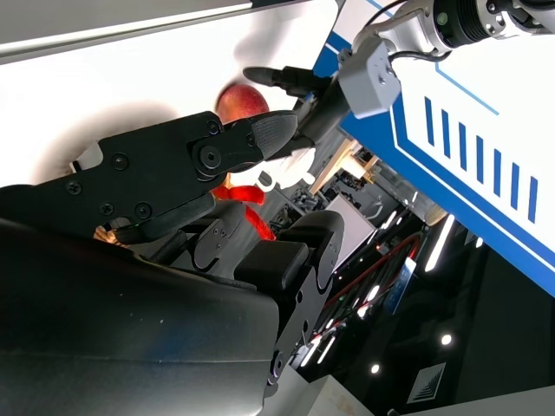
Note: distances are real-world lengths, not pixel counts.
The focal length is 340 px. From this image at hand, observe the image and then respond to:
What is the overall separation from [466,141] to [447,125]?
0.08 metres

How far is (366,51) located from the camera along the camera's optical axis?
0.29 metres

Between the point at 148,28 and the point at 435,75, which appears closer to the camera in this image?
the point at 148,28

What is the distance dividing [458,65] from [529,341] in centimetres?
267.7

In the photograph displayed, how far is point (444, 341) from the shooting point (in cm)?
340.9

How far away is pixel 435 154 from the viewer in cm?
113.5

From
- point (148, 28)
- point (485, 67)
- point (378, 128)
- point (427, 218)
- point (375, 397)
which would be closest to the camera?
point (148, 28)

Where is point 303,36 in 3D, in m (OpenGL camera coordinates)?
(0.035, 0.258, -0.506)

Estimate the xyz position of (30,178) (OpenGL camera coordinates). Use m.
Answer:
(-0.200, 0.025, -0.271)

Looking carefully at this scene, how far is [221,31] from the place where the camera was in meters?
0.34

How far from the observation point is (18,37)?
0.678 ft

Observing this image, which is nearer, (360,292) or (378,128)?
(378,128)

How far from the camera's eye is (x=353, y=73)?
284mm

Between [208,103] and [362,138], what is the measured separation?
0.91 metres

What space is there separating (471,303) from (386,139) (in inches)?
121.40

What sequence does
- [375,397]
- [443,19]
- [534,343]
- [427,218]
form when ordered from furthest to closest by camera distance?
[375,397]
[534,343]
[427,218]
[443,19]

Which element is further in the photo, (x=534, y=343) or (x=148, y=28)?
(x=534, y=343)

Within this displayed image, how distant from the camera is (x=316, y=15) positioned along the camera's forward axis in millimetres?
492

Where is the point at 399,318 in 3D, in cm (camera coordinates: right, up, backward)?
(153.3, -138.7, -436.9)

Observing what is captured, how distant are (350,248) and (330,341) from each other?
3.65 m

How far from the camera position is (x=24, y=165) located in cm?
25.8

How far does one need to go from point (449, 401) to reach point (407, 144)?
2.64 m

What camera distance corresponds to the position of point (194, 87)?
0.37 metres
